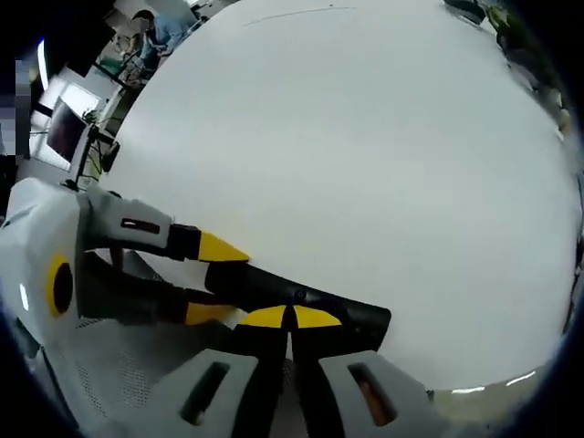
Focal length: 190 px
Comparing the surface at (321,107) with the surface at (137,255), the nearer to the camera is the surface at (321,107).
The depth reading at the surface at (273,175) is 16.7 centimetres.
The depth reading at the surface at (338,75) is 16.5 centimetres.
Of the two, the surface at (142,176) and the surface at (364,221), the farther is the surface at (142,176).
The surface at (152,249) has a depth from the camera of 10.2 centimetres.
